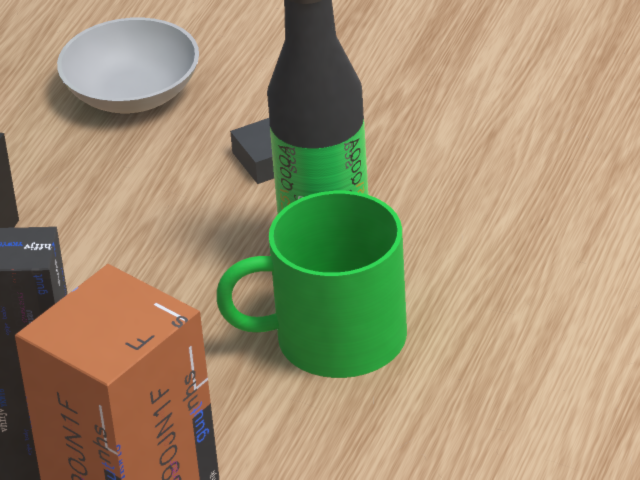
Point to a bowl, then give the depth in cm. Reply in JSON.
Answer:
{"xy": [128, 64], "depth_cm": 184.6}

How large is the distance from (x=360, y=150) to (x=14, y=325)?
0.279m

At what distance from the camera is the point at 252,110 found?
5.913 ft

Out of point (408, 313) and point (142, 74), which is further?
point (142, 74)

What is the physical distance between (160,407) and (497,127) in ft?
1.621

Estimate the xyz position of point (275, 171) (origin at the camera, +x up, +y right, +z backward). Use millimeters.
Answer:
(44, -28, -1612)

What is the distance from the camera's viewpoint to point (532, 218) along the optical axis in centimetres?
169.1

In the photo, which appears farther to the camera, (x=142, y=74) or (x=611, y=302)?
(x=142, y=74)

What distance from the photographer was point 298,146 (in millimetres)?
1577

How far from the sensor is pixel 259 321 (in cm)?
158.9

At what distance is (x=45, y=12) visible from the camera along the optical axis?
6.276 feet

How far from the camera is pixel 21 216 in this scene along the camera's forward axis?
5.657 ft

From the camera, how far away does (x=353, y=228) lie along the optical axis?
5.265ft

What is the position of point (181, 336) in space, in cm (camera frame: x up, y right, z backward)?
(-5.2, -7.4, -134.7)

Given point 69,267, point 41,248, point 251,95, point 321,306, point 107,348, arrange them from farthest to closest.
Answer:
1. point 251,95
2. point 69,267
3. point 321,306
4. point 41,248
5. point 107,348

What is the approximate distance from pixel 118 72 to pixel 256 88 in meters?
0.104

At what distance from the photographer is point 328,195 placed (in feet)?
5.213

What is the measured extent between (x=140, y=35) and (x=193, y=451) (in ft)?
1.726
